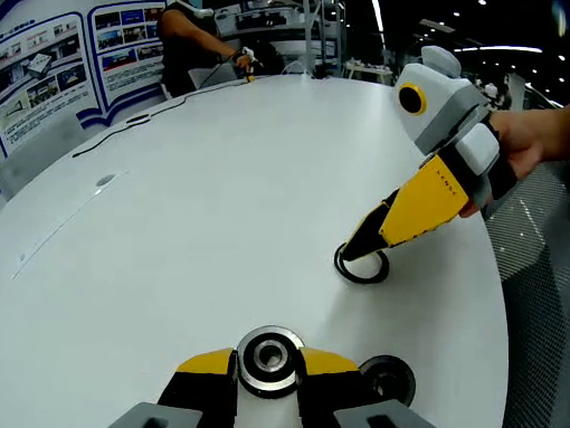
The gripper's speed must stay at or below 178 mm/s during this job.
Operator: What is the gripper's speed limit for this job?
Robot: 178 mm/s
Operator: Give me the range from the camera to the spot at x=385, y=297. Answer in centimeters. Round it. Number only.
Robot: 17
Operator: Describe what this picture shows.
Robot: Above a white table, a gripper with yellow and black fingers holds a round metal and black part while a hand-held yellow and grey gripper reaches for a black ring.
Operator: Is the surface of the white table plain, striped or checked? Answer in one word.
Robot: Plain
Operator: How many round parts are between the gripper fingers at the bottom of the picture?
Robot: Just one
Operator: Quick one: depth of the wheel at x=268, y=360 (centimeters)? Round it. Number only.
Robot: 12
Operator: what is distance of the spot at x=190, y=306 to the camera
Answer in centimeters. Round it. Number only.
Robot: 16
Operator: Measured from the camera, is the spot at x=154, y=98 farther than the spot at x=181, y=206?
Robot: yes
